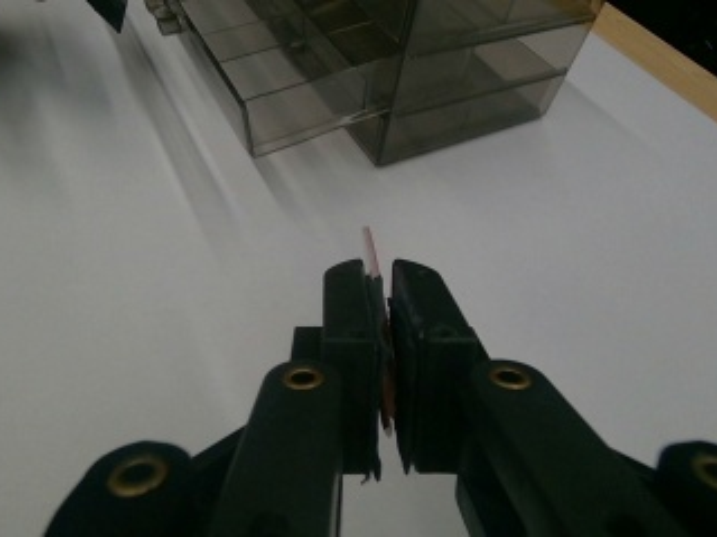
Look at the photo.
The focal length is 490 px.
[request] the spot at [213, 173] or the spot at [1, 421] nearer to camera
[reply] the spot at [1, 421]
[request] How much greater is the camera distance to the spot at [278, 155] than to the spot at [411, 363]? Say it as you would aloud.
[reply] twenty centimetres
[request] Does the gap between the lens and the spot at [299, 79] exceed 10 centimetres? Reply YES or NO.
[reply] YES
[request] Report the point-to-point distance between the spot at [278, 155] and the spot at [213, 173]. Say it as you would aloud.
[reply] four centimetres
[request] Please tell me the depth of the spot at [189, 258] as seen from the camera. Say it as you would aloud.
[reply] twenty-three centimetres
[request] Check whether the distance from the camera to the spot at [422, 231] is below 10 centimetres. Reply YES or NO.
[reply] NO
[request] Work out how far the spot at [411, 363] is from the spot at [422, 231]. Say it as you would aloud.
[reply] nineteen centimetres
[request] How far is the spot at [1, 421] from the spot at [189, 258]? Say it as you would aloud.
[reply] ten centimetres
